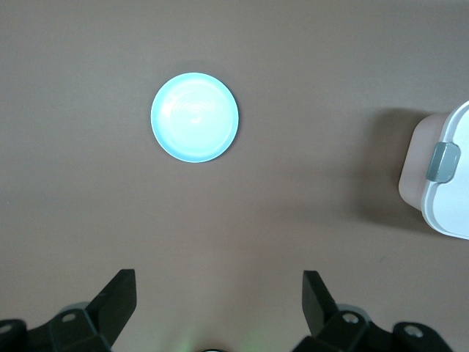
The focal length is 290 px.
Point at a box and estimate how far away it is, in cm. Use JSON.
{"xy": [443, 177], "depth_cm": 46.3}
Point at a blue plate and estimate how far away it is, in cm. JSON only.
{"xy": [196, 118], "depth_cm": 60.8}
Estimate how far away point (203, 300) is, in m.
0.69
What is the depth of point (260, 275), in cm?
67.4
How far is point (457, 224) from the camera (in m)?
0.48
